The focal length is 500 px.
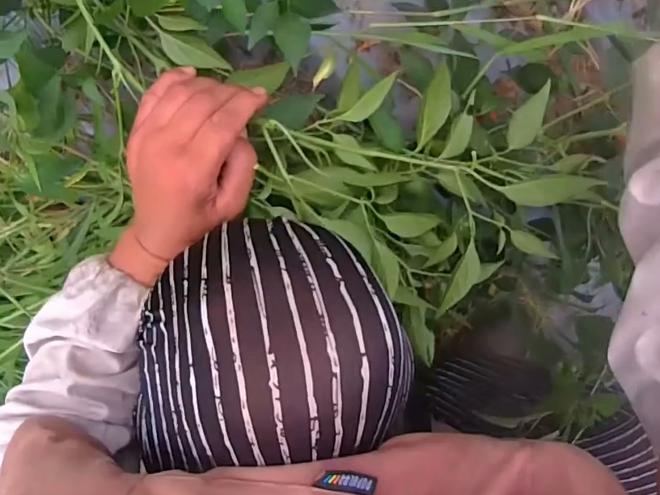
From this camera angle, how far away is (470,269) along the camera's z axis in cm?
35.8

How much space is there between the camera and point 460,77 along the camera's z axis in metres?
0.457

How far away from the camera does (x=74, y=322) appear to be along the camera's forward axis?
0.312 m

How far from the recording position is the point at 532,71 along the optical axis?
434 mm

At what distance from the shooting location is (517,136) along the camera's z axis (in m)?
0.402

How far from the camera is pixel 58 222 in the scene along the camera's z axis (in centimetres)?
46.2

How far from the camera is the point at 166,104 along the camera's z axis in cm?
29.9

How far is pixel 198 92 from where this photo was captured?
0.299m
